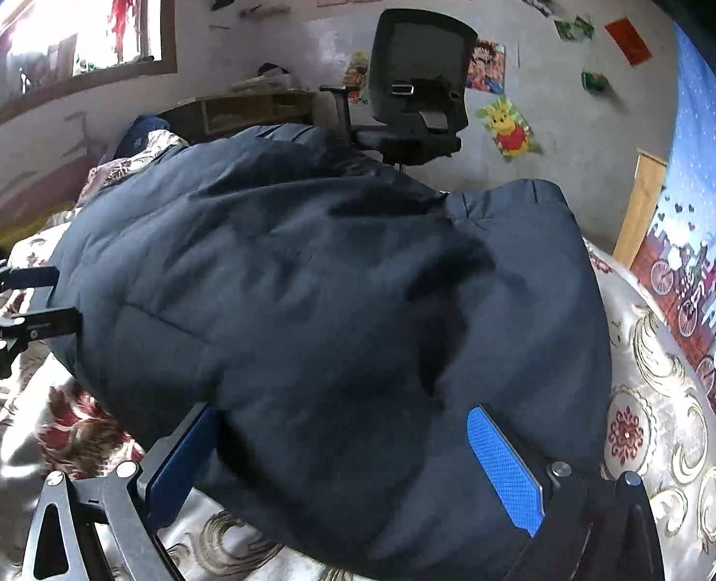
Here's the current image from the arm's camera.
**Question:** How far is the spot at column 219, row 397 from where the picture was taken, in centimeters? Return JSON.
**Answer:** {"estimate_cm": 10.1}

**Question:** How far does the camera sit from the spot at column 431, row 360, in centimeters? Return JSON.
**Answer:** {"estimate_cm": 11.8}

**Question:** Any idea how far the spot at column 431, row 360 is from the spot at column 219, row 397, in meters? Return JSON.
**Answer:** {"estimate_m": 0.087}

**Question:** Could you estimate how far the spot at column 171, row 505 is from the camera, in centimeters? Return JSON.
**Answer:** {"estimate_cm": 5.5}

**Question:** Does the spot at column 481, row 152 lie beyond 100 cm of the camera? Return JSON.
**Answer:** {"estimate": true}

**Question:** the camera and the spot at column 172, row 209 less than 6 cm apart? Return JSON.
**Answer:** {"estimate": false}

